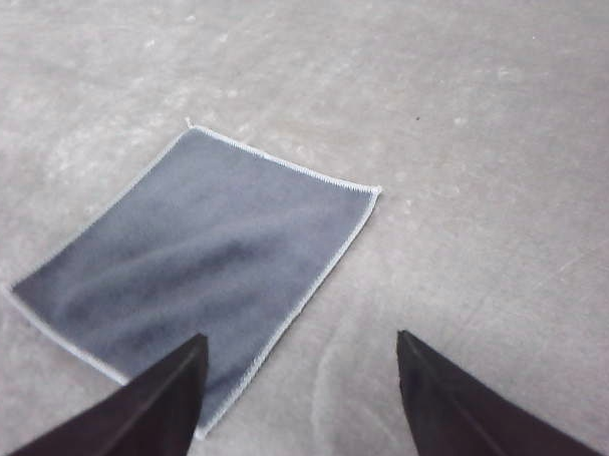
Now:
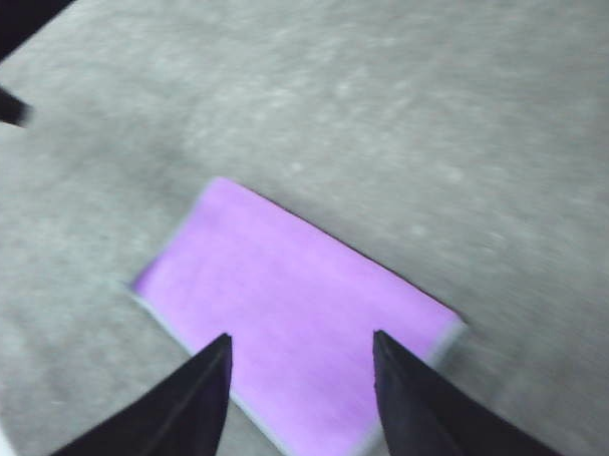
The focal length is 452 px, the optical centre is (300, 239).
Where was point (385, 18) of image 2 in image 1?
[229, 73]
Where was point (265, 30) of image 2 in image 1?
[123, 77]
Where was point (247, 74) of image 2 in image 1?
[106, 115]
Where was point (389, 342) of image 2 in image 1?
on the gripper
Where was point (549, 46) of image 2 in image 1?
[351, 101]
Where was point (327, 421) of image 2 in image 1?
hidden
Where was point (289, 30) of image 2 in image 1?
[146, 78]
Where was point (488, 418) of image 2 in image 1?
on the gripper
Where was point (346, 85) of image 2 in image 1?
[198, 126]
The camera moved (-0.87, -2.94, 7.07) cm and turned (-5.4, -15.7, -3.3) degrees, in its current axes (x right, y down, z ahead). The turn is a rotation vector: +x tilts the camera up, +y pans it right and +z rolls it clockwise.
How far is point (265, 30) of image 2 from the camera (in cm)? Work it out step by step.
Match in image 1: (123, 77)
Lens distortion: small
Corrected for the turn = (123, 77) rotated by (5.4, 15.7, 3.3) degrees = (261, 33)
Disparity in x = 261 - 265 = -4 px, too small to triangulate
Depth: about 51.7 cm
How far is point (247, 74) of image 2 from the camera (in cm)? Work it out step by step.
Match in image 1: (106, 115)
Lens distortion: small
Corrected for the turn = (106, 115) rotated by (5.4, 15.7, 3.3) degrees = (245, 71)
Disparity in y = 71 - 74 = -3 px, too small to triangulate
Depth: about 48.4 cm
